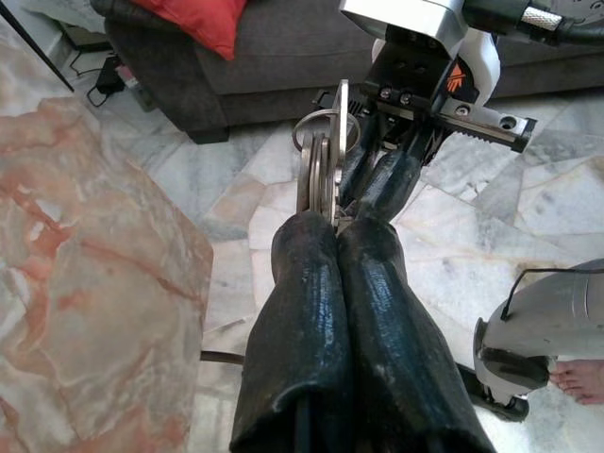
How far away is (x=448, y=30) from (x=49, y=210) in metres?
0.45

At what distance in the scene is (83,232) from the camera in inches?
18.53

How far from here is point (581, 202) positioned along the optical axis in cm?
100.7

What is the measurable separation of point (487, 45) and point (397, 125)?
0.06 meters

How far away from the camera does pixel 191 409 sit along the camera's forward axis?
666mm

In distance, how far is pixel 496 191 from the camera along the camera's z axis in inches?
41.60

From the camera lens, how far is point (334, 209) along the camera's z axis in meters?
0.11

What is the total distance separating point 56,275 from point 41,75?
231mm

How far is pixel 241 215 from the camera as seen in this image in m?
1.13

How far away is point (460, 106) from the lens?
6.78 inches

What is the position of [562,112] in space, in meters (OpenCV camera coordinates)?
(0.796, -0.360, 1.158)

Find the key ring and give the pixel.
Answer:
[319, 160]

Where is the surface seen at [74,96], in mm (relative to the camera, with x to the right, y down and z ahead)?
(-292, -169, 481)

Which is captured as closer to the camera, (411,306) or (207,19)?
(411,306)

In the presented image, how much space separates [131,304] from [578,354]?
542 millimetres

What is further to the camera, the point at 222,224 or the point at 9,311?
the point at 222,224

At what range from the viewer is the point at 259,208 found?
1.14 meters

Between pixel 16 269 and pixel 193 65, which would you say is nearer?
pixel 16 269
